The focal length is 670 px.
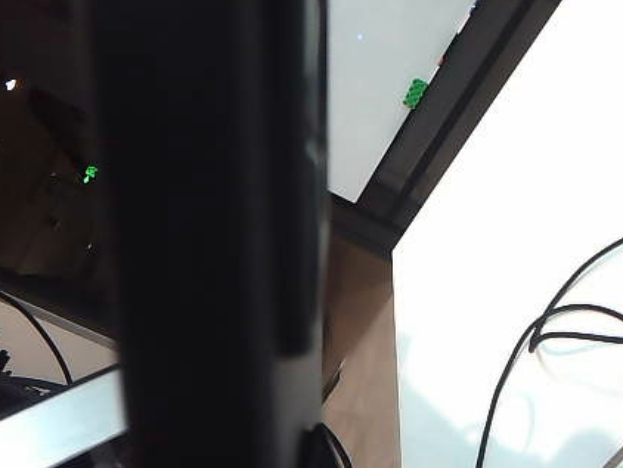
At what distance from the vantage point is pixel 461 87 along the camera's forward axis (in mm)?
2678

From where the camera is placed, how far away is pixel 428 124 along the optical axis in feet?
9.060

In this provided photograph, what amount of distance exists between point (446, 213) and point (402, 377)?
19.6 centimetres

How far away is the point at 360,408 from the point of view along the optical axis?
2.800 metres

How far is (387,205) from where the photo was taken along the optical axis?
2.939 m

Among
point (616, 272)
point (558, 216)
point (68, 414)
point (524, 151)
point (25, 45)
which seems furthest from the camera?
point (25, 45)

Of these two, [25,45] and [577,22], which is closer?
[577,22]

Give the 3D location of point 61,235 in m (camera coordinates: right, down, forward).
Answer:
(-1.288, 0.004, 3.545)

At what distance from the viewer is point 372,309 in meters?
3.176

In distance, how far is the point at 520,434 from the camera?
0.425 metres

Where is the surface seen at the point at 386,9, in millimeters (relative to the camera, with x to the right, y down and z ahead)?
(291, -878, 2571)

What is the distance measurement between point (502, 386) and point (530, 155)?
23.3 centimetres

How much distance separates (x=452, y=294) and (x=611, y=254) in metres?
0.221

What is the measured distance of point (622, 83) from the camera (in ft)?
1.645

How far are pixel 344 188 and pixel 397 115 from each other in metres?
0.401

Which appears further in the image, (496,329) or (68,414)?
(496,329)

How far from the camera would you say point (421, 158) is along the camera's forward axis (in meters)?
2.830
